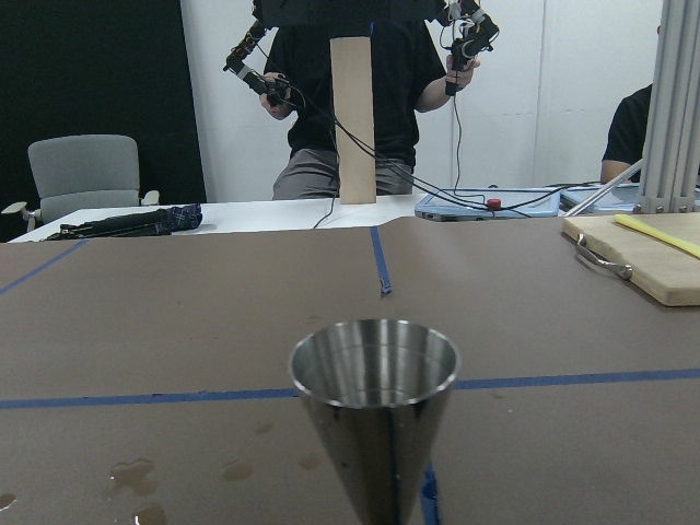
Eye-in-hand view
Which is the far one, the spot at pixel (555, 504) or the spot at pixel (152, 83)? The spot at pixel (152, 83).
From the camera, how far is the spot at pixel (266, 214) in metres? Roughly is fine. 1.2 m.
Looking at this photo, what's the depth of the spot at pixel (176, 26) in metres? Roughly is fine. 2.2 m.
Need the farther of the spot at pixel (114, 395) and the spot at pixel (588, 288) from the camera. The spot at pixel (588, 288).
How far apart are the spot at pixel (176, 26) and the spot at pixel (114, 395) in real space, point to point in metres? Roughly is fine. 2.3 m.
What distance separates the spot at pixel (43, 198) from the camera in metres? Roughly is fine. 2.2 m.
